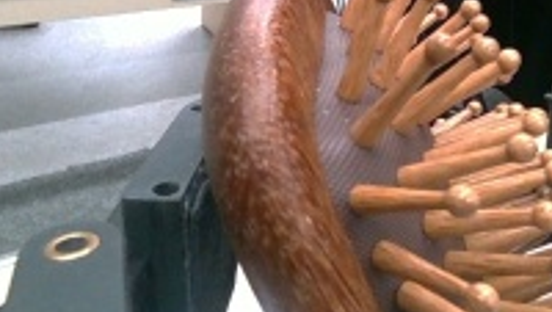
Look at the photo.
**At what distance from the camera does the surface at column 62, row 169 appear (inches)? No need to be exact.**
54 inches from the camera.

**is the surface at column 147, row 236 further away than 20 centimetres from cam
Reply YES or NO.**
NO

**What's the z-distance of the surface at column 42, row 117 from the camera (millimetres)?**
About 1513 millimetres from the camera.

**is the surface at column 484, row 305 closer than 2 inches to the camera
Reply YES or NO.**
NO

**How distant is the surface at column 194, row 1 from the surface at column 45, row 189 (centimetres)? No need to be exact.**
The distance is about 53 centimetres.

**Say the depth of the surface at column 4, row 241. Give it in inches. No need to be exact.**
The depth is 46 inches.

